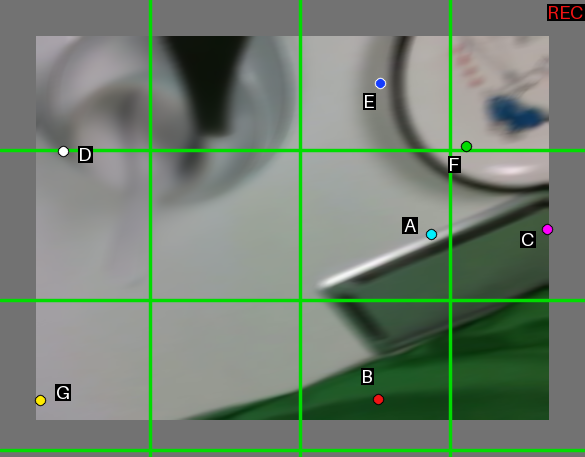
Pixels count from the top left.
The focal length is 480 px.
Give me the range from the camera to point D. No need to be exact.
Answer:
About 14 inches.
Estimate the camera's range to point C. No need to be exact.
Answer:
That's 16 inches.
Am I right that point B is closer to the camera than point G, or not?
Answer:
yes
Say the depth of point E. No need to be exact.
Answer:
13 inches or so.
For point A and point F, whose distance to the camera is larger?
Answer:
Point A sits farther back.
